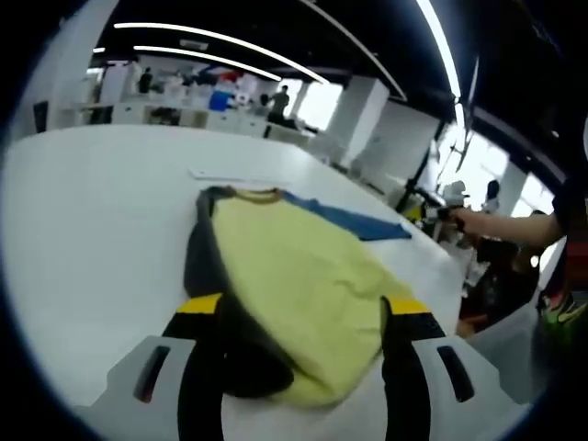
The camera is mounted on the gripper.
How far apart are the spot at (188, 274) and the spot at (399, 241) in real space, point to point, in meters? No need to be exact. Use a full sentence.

Measured point to point, the spot at (188, 274) and the spot at (399, 241) are 0.53 m apart.

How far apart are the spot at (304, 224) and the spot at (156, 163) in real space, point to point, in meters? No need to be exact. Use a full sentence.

Measured point to point, the spot at (304, 224) and the spot at (156, 163) are 0.39 m apart.

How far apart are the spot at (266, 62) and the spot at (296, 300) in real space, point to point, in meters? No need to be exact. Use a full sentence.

Measured point to point, the spot at (266, 62) and the spot at (296, 300) are 6.83 m apart.

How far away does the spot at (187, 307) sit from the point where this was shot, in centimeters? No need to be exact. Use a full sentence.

In camera coordinates, the spot at (187, 307) has a depth of 9 cm.

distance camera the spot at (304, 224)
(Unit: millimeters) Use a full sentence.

The estimated depth of the spot at (304, 224) from the camera is 384 mm.

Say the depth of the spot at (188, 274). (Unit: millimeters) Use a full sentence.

The depth of the spot at (188, 274) is 188 mm.

